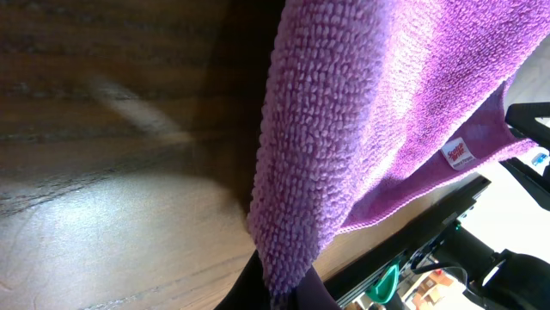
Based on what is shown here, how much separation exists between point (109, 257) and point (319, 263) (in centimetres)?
16.9

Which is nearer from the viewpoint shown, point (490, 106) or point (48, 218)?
point (48, 218)

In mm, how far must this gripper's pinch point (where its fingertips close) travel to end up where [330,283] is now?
212

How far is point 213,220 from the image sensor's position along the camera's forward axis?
4.30 inches

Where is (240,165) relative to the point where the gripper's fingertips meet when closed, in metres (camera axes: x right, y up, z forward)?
(-0.012, 0.030, 0.004)

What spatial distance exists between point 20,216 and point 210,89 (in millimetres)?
53

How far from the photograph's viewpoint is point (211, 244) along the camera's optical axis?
11.8 cm

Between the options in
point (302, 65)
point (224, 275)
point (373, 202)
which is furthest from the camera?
point (373, 202)

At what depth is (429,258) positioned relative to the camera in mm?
422

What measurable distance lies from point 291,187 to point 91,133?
1.97 inches

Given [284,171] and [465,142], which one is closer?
[284,171]

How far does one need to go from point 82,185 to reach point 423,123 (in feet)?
0.499

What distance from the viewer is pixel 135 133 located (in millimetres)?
69

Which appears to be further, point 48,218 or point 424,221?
point 424,221

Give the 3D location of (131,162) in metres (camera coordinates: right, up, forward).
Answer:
(-0.038, -0.002, 0.072)

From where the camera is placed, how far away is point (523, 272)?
0.335 metres

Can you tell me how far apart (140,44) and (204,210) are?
0.062 meters

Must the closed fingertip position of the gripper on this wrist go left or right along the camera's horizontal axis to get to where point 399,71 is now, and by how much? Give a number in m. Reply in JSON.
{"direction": "right", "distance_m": 0.049}

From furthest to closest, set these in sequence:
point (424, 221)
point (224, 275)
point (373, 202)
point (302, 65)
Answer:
point (424, 221) → point (373, 202) → point (224, 275) → point (302, 65)

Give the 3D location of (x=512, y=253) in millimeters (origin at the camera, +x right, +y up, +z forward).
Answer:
(309, -128, 361)

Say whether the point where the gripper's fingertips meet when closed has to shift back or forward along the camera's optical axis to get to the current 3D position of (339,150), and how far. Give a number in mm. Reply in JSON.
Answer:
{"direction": "back", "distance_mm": 19}

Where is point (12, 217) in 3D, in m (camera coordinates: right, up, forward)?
(-0.060, -0.014, 0.063)

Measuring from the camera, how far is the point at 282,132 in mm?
73

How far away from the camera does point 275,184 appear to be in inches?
3.05

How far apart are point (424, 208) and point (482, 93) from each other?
258mm

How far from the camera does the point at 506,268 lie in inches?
13.69

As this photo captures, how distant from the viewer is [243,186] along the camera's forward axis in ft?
0.351
